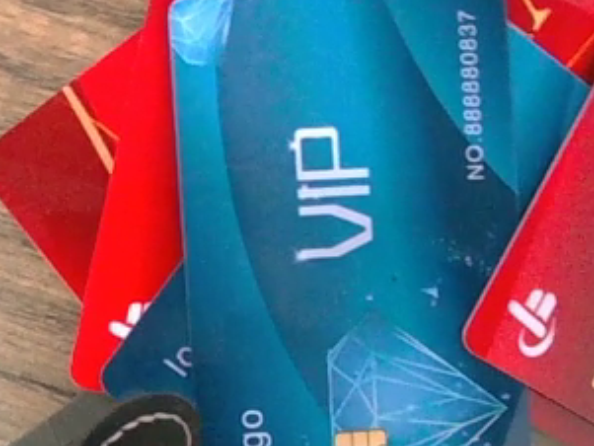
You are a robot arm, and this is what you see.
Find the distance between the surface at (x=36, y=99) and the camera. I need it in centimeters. It's about 11.8 cm away.
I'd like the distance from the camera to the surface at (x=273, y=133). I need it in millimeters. The surface at (x=273, y=133) sits about 122 mm away.
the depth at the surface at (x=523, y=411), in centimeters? I'd estimate 12.9 cm.
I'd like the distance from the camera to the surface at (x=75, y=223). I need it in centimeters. Looks like 11.8 cm.
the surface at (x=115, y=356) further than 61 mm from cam yes
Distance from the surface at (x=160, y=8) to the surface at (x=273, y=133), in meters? Just about 0.026 m.
